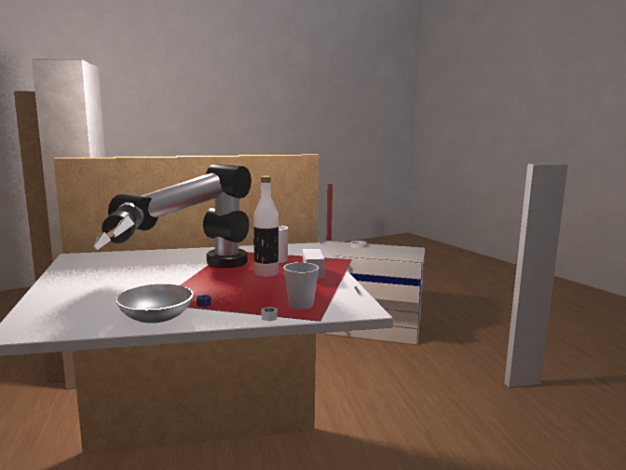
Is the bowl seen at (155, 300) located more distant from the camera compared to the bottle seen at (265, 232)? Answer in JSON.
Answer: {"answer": false}
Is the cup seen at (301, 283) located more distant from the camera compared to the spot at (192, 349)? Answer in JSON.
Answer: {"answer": false}
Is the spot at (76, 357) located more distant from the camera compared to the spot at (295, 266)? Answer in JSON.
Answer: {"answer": true}
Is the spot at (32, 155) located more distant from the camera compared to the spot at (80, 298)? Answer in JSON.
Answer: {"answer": true}
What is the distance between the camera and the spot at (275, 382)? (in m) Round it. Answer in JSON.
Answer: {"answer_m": 2.2}
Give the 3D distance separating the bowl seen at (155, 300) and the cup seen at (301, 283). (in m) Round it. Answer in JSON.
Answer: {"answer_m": 0.4}
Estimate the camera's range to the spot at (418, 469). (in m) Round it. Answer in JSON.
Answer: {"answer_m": 2.1}
